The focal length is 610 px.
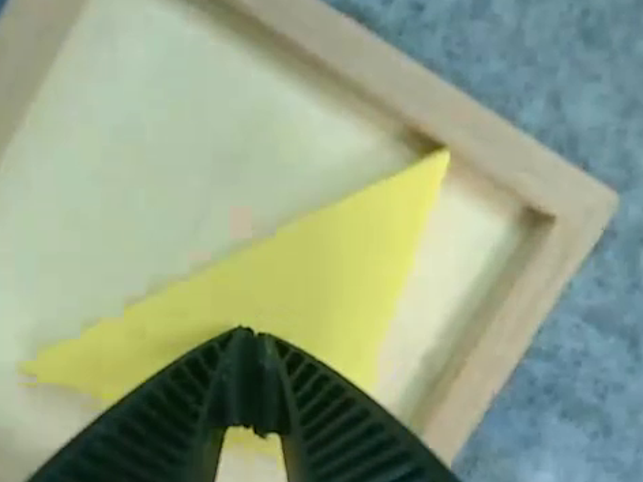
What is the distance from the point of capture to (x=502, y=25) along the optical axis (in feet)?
0.372

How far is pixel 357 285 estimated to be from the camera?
115 mm

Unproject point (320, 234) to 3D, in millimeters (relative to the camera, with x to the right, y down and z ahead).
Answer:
(0, -1, 113)

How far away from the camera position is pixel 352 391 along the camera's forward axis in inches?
3.96

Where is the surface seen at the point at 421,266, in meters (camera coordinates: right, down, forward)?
(0.019, 0.005, 0.116)

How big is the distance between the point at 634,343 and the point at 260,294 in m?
0.074

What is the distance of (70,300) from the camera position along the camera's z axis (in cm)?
11.3

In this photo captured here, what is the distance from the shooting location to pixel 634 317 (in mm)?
123

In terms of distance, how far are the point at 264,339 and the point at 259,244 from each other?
0.058 feet

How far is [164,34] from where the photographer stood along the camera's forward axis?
0.108 metres

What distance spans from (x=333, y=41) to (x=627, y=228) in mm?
66

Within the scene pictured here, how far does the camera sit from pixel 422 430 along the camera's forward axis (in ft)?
0.382

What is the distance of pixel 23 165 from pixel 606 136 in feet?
0.353

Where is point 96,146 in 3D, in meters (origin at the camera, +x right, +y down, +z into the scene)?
(-0.041, -0.017, 0.110)

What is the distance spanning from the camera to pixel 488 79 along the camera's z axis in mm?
115

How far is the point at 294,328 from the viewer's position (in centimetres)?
11.6

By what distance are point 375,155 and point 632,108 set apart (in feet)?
0.161

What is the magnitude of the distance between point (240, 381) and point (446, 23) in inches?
2.94
